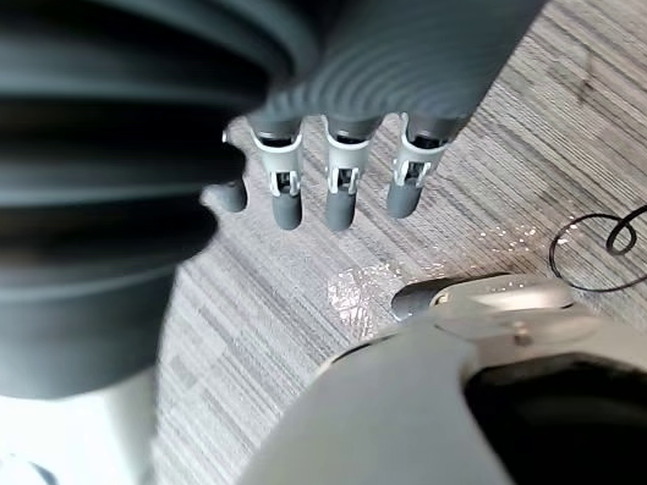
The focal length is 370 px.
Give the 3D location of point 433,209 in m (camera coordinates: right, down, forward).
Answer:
(0.165, -0.049, 0.582)

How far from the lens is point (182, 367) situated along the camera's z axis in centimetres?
60.8

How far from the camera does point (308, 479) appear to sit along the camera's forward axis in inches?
3.60

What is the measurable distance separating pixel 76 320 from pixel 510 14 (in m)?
0.094

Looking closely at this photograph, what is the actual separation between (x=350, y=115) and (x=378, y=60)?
0.059ft

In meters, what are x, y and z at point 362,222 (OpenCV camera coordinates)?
(0.062, -0.030, 0.604)

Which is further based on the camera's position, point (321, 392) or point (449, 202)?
point (449, 202)

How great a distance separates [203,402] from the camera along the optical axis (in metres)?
0.593

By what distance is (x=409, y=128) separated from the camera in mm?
130

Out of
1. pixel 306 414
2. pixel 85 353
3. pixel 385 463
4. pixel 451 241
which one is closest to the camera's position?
pixel 85 353

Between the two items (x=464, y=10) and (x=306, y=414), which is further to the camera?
(x=306, y=414)

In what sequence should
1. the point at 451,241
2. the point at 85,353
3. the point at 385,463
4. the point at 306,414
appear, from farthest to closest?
the point at 451,241, the point at 306,414, the point at 385,463, the point at 85,353

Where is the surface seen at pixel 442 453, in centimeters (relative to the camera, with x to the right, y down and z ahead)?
(3.0, 5.3, 9.2)

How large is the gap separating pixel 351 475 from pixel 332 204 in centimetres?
11.9

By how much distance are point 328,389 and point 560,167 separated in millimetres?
569

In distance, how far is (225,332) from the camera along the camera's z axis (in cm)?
60.8

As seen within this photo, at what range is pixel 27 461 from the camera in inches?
2.84

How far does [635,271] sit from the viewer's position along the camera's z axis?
525 mm

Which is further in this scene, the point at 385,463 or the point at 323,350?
the point at 323,350

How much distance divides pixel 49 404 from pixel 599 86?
72.5 cm

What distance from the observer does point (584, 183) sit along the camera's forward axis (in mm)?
556

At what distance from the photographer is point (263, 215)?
62.9 cm

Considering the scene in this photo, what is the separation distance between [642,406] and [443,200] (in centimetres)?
48.5
